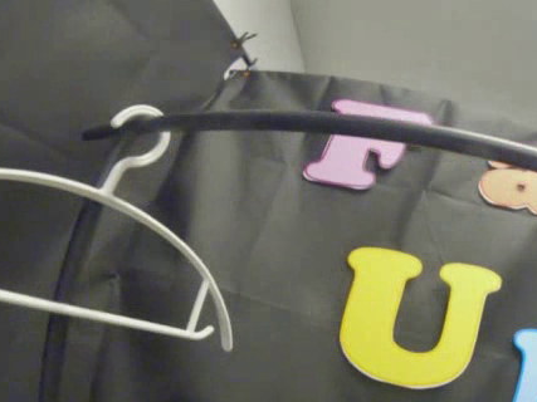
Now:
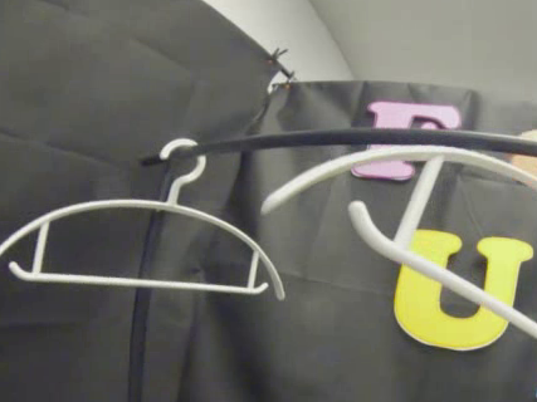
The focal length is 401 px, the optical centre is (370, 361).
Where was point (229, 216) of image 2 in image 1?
[158, 214]
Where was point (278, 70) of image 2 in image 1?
[239, 56]
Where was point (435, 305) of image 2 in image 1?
[388, 336]
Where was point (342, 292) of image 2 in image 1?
[283, 314]
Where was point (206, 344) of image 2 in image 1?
[124, 371]
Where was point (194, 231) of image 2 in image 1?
[110, 230]
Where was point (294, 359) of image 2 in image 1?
[222, 391]
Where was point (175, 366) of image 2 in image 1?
[84, 391]
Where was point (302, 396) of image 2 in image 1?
out of view
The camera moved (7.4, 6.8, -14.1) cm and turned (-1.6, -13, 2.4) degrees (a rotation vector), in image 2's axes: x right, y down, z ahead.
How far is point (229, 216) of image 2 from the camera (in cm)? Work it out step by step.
Same point in image 1: (158, 214)
Lens distortion: too large to triangulate
Estimated depth ≈ 111.3 cm
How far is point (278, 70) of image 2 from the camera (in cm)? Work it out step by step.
Same point in image 1: (239, 56)
Lens distortion: too large to triangulate
Estimated depth ≈ 112.4 cm
